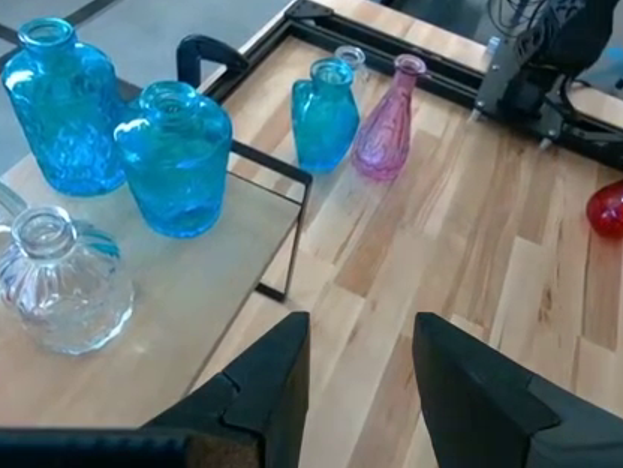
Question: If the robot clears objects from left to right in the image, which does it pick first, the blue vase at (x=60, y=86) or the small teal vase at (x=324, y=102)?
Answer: the blue vase

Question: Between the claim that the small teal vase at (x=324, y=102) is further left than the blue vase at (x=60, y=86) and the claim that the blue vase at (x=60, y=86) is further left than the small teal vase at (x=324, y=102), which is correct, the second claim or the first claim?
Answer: the second claim

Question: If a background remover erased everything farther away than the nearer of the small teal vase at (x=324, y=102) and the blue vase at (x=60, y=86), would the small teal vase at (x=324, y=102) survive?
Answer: no

